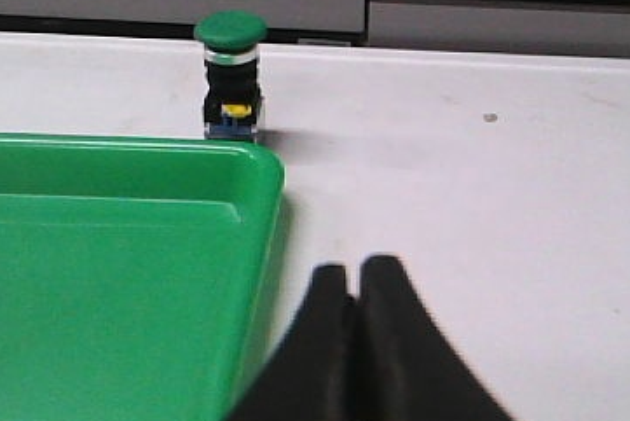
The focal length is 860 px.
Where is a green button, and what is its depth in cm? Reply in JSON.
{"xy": [229, 32], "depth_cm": 44.5}
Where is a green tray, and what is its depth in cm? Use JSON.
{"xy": [28, 304], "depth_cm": 37.4}
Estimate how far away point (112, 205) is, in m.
0.439
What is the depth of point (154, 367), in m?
0.344
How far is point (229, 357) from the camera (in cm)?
31.5
